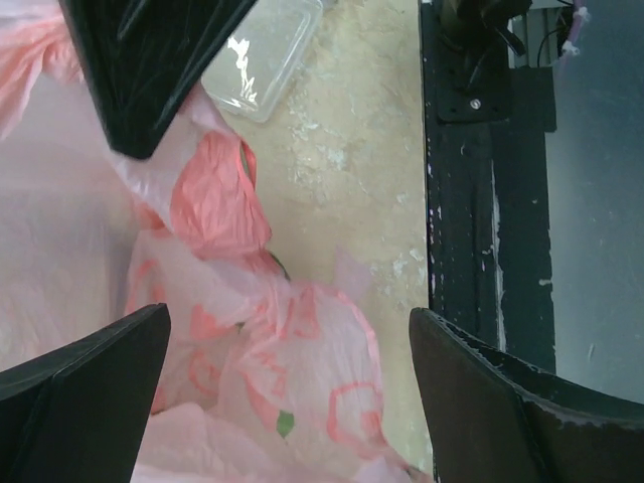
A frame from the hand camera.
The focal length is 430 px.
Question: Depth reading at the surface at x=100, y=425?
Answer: 9.7 centimetres

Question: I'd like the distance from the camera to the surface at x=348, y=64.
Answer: 45.1 centimetres

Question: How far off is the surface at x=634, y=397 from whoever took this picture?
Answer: 39.5 centimetres

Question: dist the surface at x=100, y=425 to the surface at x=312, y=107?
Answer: 39.9 centimetres

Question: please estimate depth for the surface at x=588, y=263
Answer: 40.9 centimetres

